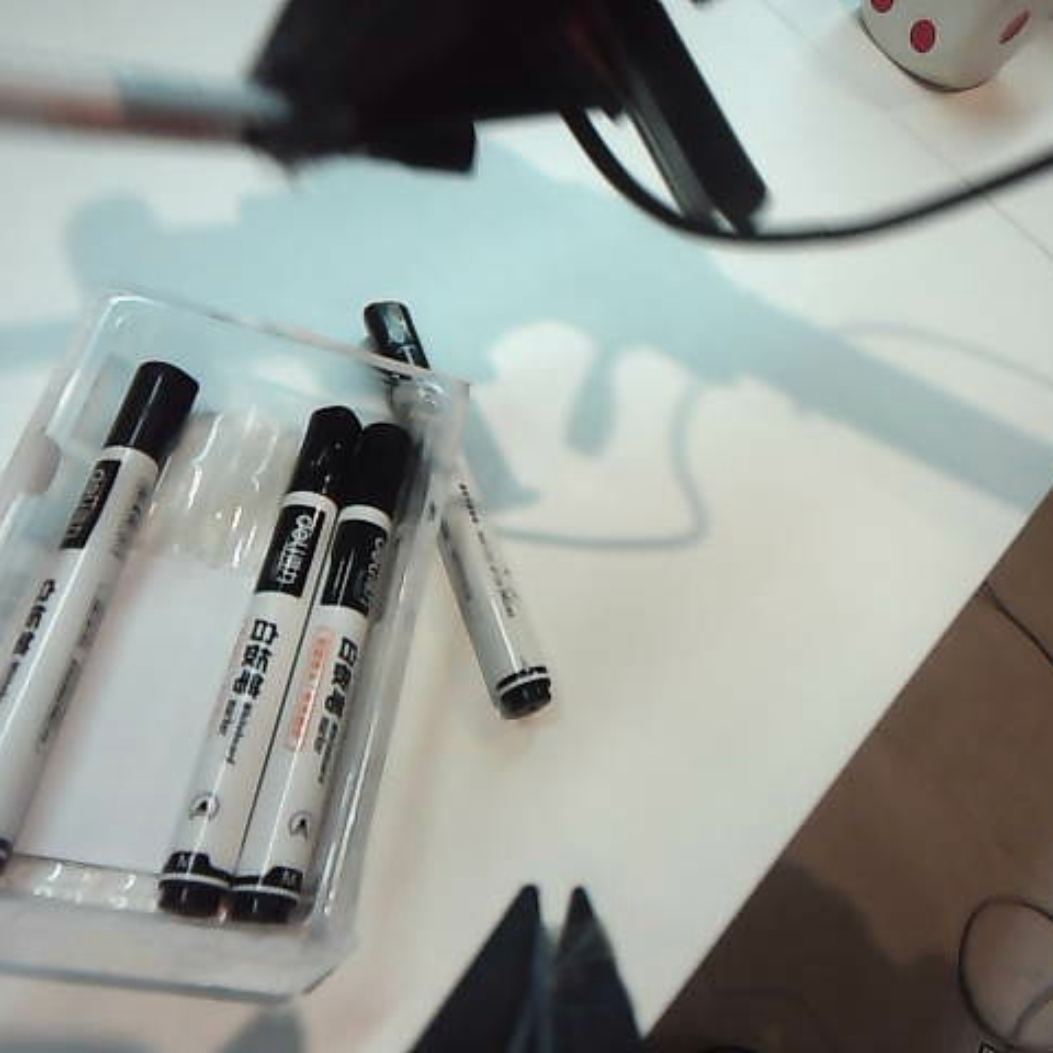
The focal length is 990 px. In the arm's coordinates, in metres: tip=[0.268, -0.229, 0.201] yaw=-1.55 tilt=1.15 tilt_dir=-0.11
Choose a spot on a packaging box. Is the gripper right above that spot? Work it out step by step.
Packaging box: at (58, 933)
Going straight down, the gripper lands: below the image
Offset right in the image ≈ -0.073 m
Offset up in the image ≈ 0.025 m
Image right, in the arm's axes = (cos(yaw), sin(yaw)) = (cos(-1.55), sin(-1.55)) = (0.021, -1.000)
Image up, in the arm's axes = (-sin(yaw), cos(yaw)) = (1.000, 0.021)
Move = offset right × image right + offset up × image up = -0.073 × (0.021, -1.000) + 0.025 × (1.000, 0.021) = (0.023, 0.074) m
Target = tip + move = (0.268, -0.229) + (0.023, 0.074) = (0.291, -0.155) m
Distance to move = √(0.023² + 0.074²) = 0.077 m
Lined up (within 0.02 m)? 0.077 ≥ 0.02, so no
